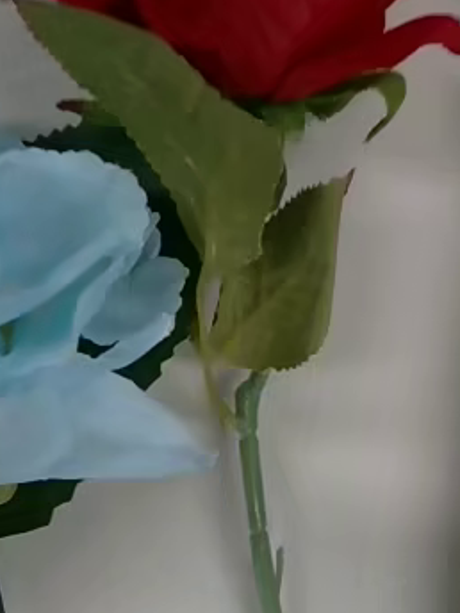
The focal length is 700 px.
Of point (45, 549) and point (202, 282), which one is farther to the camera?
point (45, 549)

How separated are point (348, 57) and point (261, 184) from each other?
29 mm

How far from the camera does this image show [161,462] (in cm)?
11.5

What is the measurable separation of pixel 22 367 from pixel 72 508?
0.098 m

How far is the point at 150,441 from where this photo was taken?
4.54 inches

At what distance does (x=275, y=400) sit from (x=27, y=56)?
10.9 centimetres

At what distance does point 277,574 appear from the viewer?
8.51 inches

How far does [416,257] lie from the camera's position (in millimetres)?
182

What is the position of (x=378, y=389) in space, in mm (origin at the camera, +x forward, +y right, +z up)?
(195, 41, -23)

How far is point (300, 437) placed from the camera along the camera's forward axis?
20.0cm

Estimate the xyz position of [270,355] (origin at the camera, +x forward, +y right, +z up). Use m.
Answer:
(0.165, 0.009, -0.011)

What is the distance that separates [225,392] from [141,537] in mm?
51

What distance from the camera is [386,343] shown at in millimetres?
190

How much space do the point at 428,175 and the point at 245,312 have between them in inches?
2.36

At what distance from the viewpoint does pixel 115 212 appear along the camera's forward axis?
12.8 centimetres

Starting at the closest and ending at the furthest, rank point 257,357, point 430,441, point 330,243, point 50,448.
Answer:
point 50,448, point 330,243, point 257,357, point 430,441

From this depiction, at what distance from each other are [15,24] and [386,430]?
0.470 ft

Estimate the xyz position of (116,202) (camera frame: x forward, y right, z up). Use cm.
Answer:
(13.0, -2.1, 1.9)

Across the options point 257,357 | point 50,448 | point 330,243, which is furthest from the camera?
point 257,357

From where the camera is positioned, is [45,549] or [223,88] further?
[45,549]

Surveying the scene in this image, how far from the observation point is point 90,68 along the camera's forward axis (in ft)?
0.386

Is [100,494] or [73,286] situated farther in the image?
[100,494]

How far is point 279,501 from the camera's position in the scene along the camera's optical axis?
208mm
